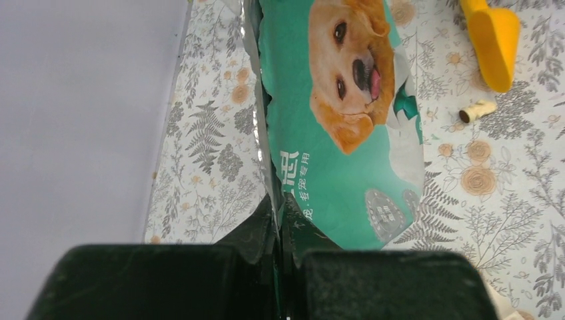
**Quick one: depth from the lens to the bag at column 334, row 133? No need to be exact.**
Around 18 cm.

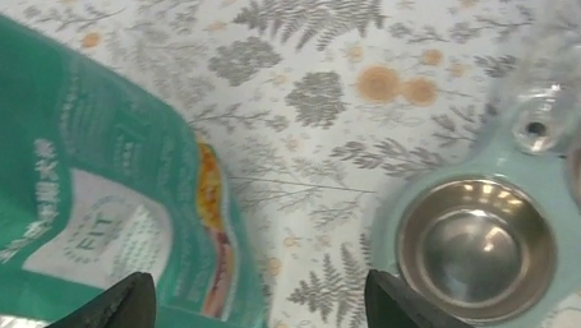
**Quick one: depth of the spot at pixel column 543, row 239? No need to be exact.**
Around 43 cm.

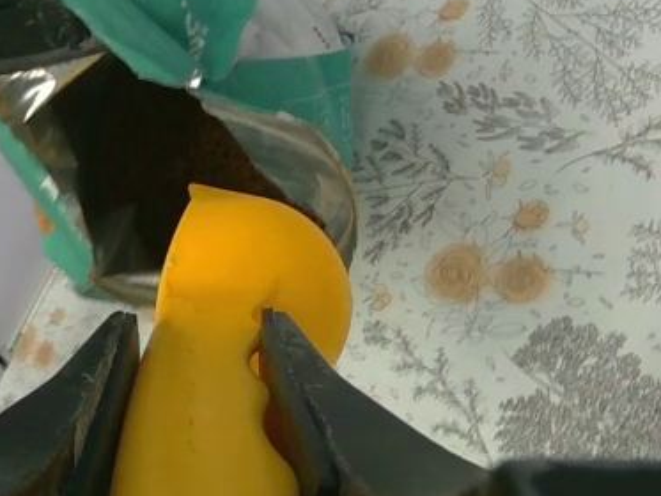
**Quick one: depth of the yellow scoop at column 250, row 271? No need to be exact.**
Around 18 cm.

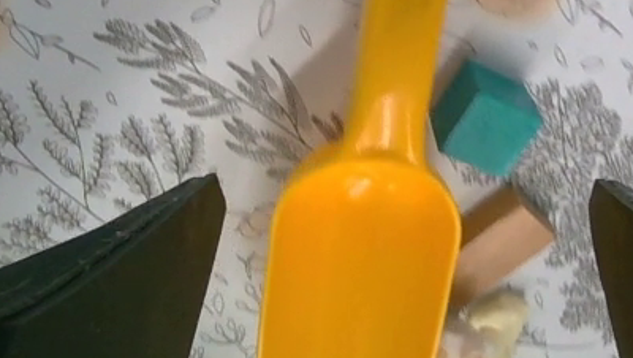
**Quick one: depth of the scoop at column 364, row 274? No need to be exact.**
Around 21 cm.

